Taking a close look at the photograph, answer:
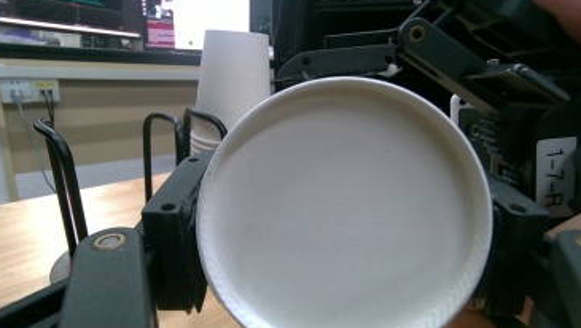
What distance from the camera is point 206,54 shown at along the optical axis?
0.933 feet

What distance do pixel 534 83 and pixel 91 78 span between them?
5.033ft

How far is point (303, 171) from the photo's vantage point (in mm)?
81

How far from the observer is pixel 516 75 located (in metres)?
0.113

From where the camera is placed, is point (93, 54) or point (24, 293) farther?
point (93, 54)

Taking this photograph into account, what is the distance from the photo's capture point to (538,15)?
0.128 meters

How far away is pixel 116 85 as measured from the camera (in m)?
1.420

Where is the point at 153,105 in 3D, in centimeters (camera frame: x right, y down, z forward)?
(-61.3, -26.0, 155.1)

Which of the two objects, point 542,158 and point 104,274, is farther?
point 542,158

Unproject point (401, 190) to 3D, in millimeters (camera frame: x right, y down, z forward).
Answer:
(26, 6, 79)

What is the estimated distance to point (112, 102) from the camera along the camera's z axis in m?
1.422

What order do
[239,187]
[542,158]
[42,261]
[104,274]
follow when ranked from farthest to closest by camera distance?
[42,261]
[542,158]
[239,187]
[104,274]

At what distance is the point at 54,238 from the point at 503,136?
0.375 m

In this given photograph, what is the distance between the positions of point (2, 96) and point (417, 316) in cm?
151.5

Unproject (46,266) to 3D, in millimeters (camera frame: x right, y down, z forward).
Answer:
(-205, 87, 287)

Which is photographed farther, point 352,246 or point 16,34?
point 16,34

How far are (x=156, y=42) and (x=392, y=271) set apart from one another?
2082 mm

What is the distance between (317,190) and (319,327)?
29 millimetres

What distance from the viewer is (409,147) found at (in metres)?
0.080

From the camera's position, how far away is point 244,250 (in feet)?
0.254

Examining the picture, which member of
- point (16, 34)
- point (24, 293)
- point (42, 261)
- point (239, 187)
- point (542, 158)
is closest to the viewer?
point (239, 187)

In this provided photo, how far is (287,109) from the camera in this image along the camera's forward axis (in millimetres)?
81
